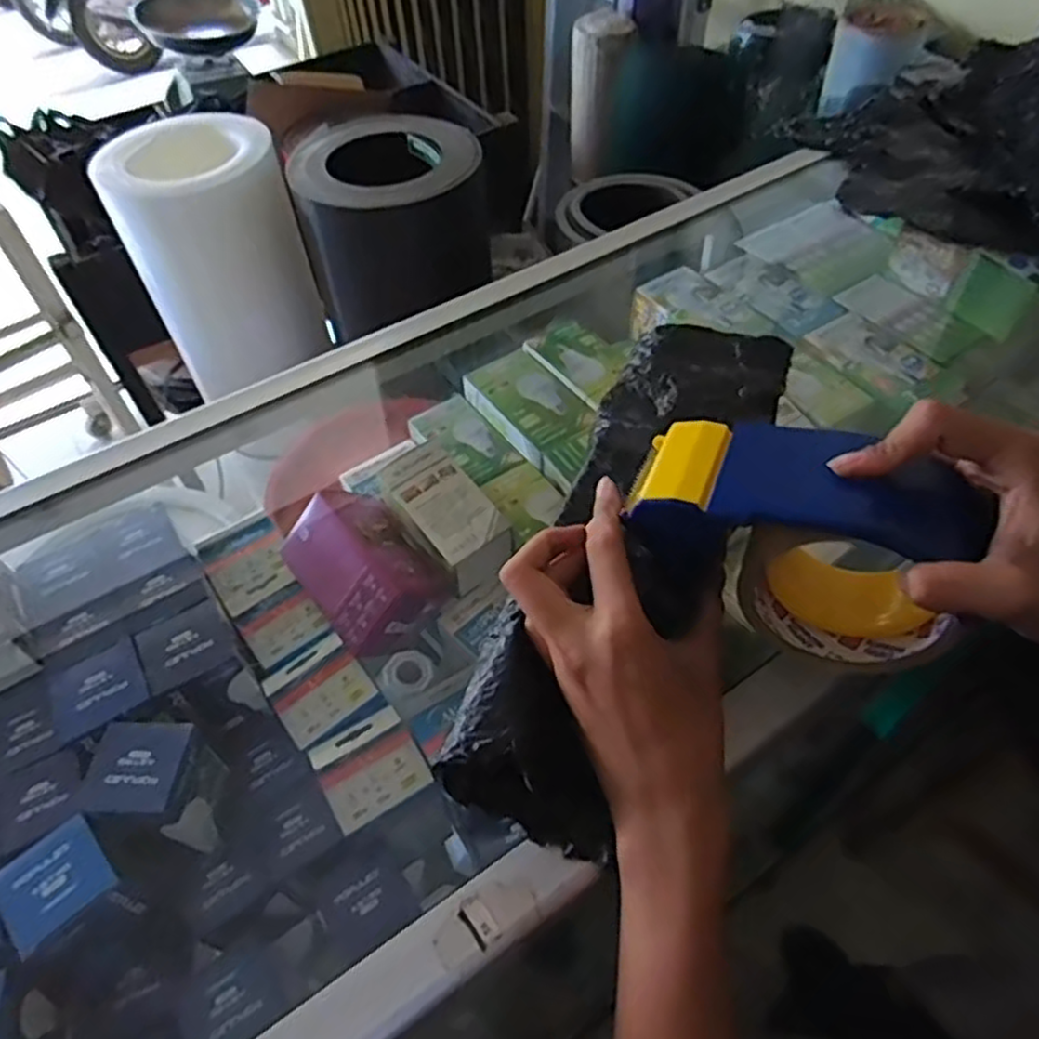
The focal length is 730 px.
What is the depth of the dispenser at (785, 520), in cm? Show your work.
Endpoints: (637, 478), (952, 624)
Real span ≈ 15.5 cm
Span in pixels = √((952 - 637)² + (624 - 478)²) = 347 px
Depth = focal length × real span / span in pixels = 730 × 15.5 / 347 = 32.6 cm
